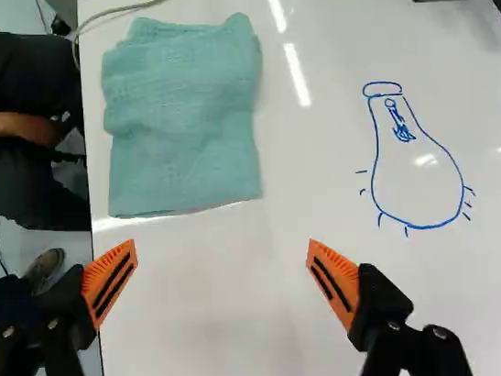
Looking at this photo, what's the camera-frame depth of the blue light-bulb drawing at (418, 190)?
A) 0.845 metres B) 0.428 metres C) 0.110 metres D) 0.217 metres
D

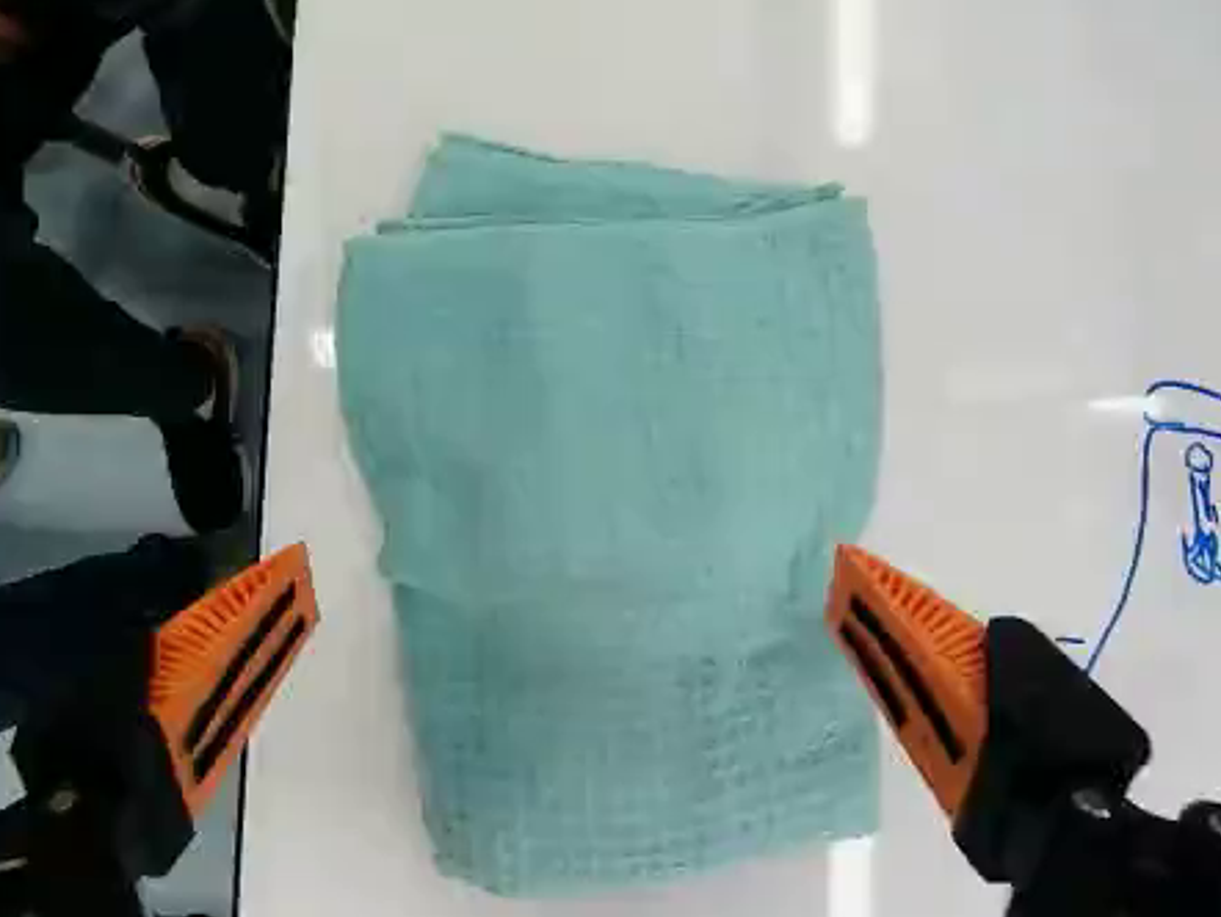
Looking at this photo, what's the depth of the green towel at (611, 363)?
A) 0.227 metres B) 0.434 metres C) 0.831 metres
A

